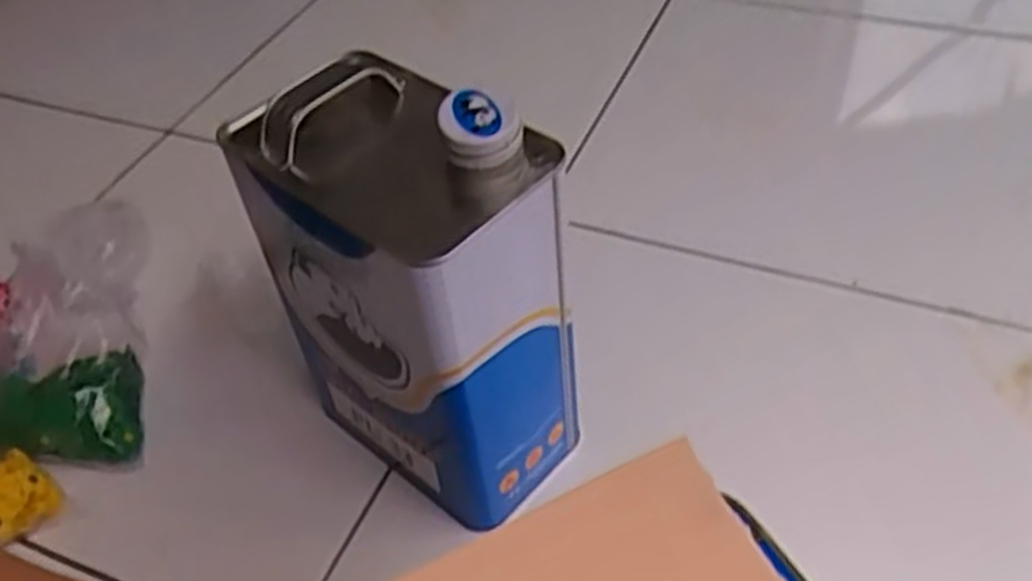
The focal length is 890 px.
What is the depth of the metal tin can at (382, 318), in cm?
52.4
